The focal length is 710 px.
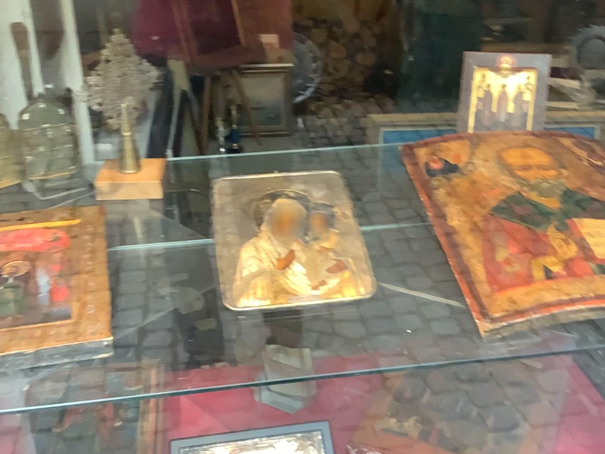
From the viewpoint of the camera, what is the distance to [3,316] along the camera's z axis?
0.92 meters

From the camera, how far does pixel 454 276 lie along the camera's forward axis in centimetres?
86

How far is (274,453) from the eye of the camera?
1155 mm

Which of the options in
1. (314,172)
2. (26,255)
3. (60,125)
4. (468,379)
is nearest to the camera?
(60,125)

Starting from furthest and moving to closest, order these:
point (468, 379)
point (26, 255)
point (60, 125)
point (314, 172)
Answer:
1. point (26, 255)
2. point (468, 379)
3. point (314, 172)
4. point (60, 125)

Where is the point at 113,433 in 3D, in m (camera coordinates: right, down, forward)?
(-0.25, 0.27, 0.94)

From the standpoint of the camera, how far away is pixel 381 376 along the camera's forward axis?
915mm

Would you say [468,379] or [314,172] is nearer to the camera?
[314,172]

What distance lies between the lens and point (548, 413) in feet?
3.37

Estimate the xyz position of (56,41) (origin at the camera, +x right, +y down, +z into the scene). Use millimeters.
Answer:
(-219, -165, 631)

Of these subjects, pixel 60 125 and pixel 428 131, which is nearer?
pixel 60 125

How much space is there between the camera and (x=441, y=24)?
27.1 inches

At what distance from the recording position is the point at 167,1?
2.06ft

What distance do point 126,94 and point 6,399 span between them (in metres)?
0.42

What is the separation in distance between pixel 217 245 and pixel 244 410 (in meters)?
0.23

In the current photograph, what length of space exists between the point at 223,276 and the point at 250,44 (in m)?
0.27

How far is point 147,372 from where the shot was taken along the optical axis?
87 cm

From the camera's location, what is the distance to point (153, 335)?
89 cm

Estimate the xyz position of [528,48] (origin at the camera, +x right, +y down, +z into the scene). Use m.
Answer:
(0.22, -0.18, 0.71)

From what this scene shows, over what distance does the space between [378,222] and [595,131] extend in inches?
11.1

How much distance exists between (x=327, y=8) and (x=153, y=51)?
166 mm

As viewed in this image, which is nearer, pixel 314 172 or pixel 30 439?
pixel 314 172

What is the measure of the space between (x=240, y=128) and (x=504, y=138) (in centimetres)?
29
